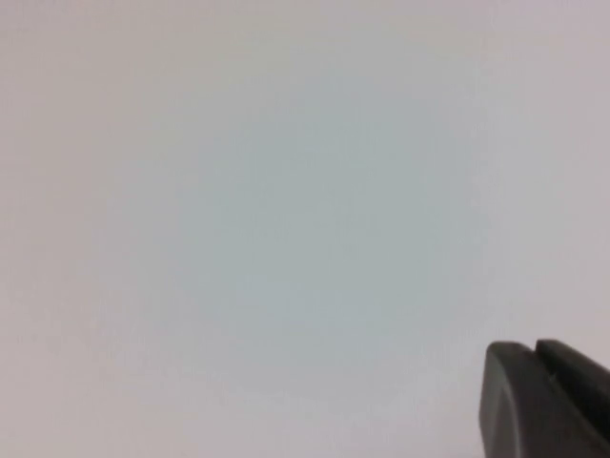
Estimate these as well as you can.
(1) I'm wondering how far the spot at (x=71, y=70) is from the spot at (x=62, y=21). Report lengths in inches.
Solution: ~1.3in
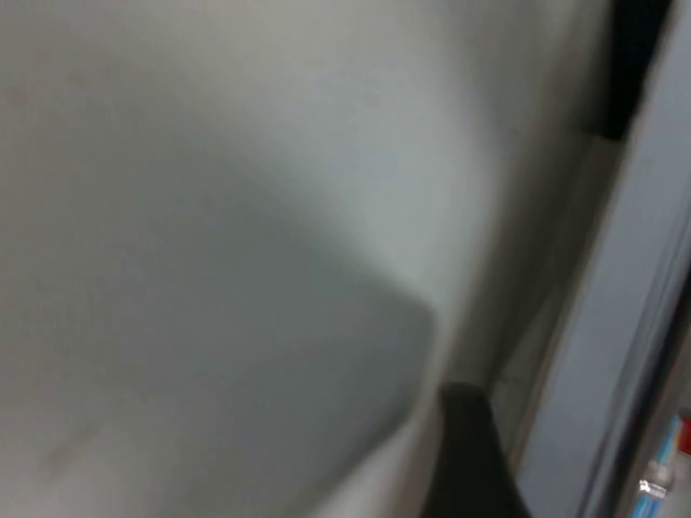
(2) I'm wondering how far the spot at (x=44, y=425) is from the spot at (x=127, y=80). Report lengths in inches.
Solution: ~1.4in
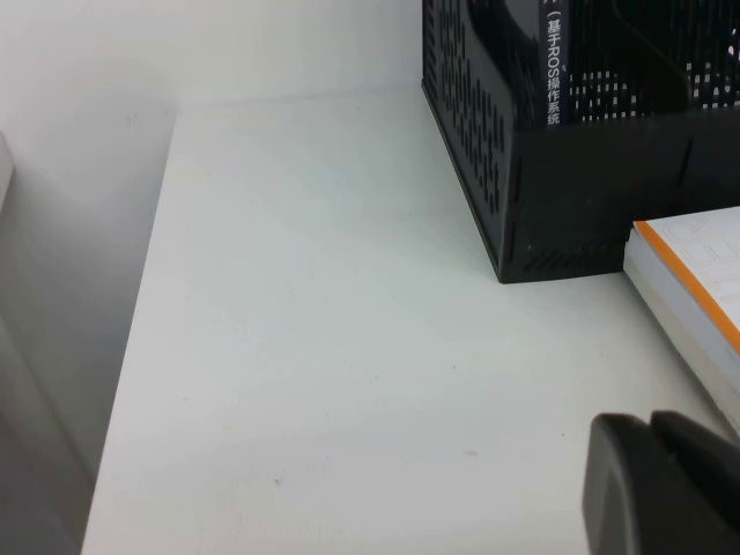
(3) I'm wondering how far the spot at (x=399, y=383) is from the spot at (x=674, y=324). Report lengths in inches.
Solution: ~5.2in
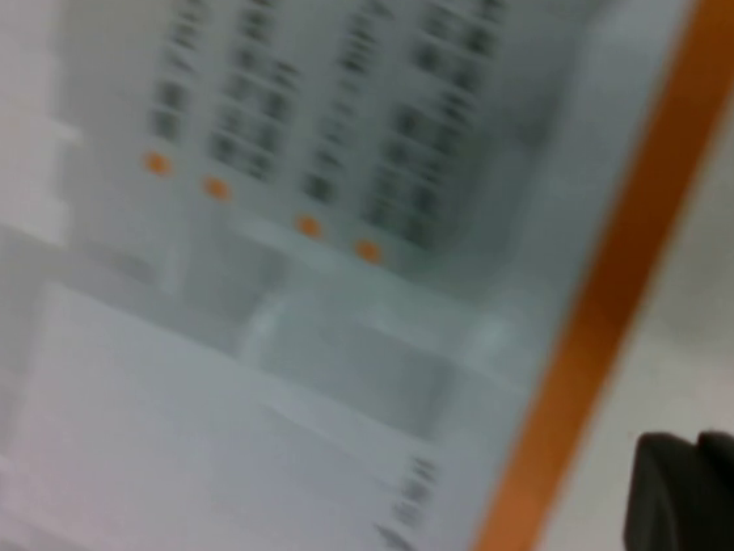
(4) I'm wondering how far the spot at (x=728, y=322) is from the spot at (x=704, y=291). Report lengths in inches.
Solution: ~0.3in
